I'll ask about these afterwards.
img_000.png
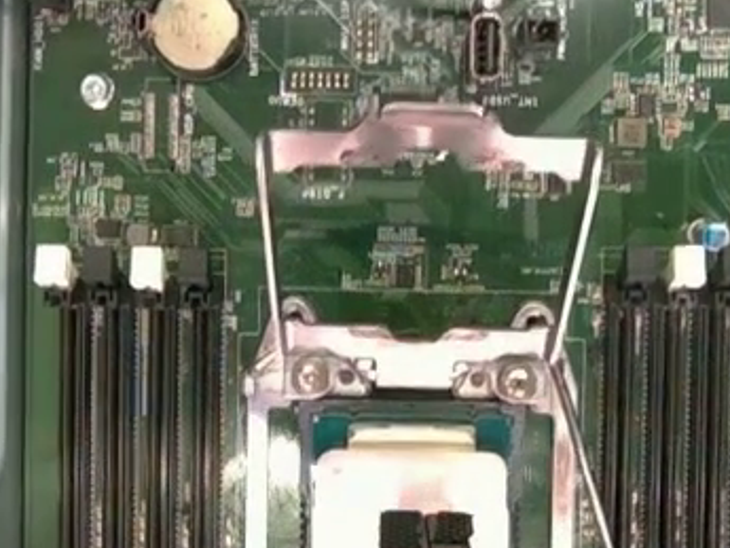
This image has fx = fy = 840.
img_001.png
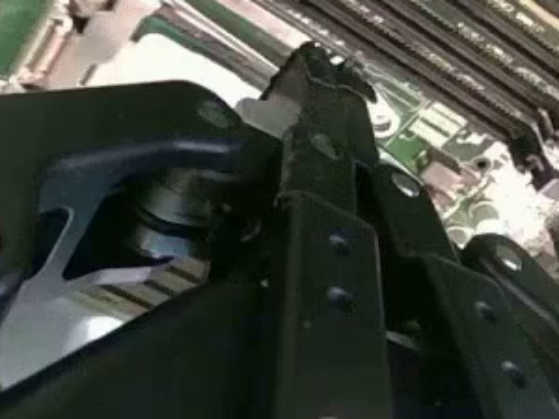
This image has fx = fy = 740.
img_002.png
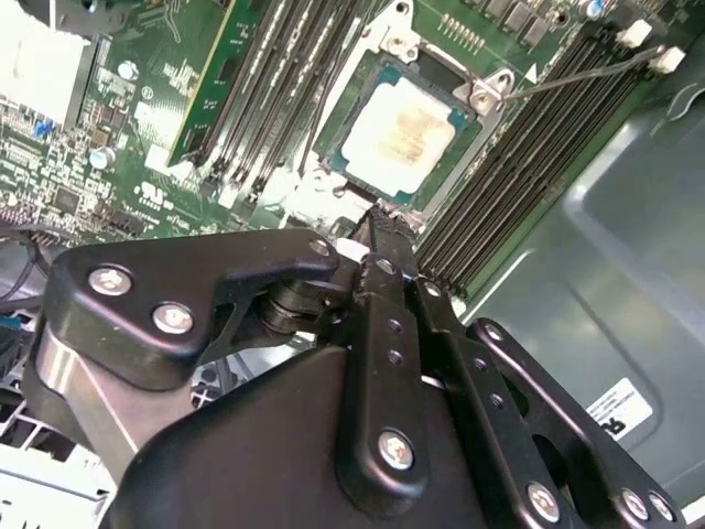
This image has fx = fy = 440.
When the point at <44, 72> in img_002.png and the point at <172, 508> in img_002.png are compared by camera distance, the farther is the point at <44, 72> in img_002.png.
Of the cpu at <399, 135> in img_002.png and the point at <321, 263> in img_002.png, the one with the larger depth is the cpu at <399, 135> in img_002.png.
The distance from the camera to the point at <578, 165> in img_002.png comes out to 21.8 cm.
